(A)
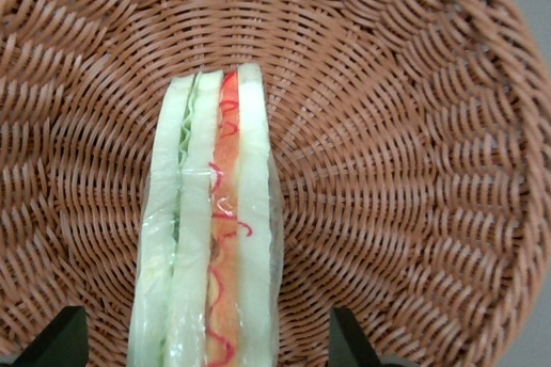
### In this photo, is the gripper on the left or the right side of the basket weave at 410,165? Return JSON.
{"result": "left"}

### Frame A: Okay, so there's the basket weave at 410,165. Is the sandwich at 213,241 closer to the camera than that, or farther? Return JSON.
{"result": "closer"}

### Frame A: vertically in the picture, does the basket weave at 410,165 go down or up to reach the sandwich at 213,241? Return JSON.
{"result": "down"}

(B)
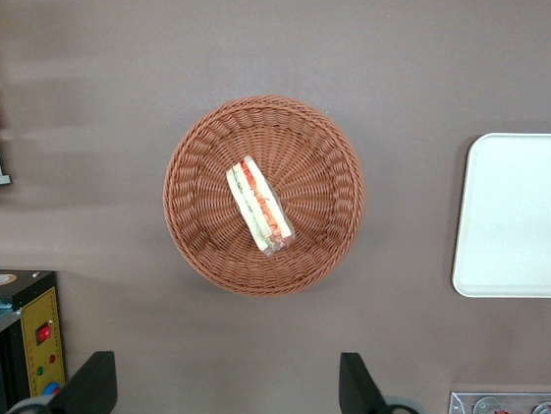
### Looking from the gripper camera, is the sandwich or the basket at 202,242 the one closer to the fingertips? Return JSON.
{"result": "sandwich"}

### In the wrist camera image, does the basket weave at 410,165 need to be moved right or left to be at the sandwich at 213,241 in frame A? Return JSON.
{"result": "left"}

